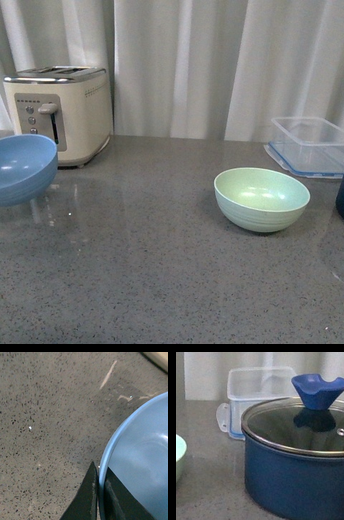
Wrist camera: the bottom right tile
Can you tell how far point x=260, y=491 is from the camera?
37.2 cm
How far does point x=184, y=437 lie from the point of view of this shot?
56.5 cm
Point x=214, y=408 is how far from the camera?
70.6 cm
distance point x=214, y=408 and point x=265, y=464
38.0 cm
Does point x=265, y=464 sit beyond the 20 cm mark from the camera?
yep
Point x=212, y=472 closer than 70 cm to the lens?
yep
